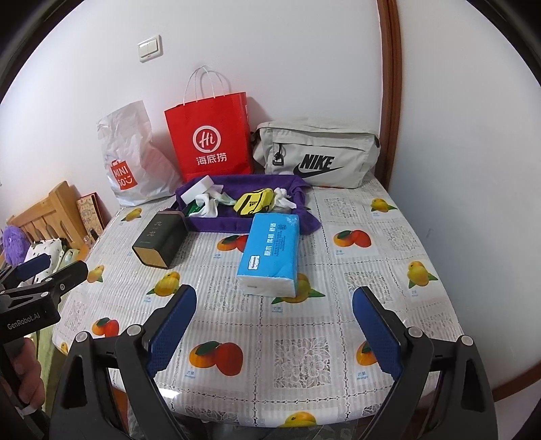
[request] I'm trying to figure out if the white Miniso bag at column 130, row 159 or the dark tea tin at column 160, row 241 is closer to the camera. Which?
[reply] The dark tea tin.
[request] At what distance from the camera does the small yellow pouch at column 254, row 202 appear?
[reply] ~494 mm.
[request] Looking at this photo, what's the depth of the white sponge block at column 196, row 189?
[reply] ~501 mm.
